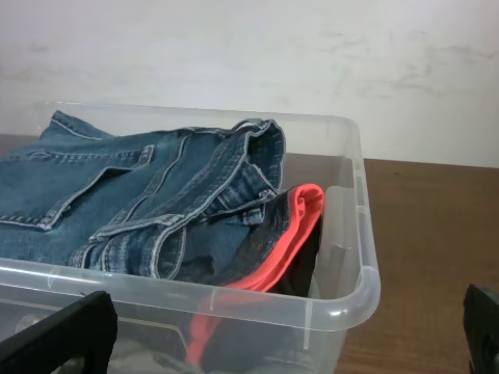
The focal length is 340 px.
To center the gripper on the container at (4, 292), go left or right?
Left.
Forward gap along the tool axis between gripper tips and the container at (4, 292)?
About 5.7 cm.
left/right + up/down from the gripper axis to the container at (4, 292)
Left 13.6 cm, down 4.7 cm.
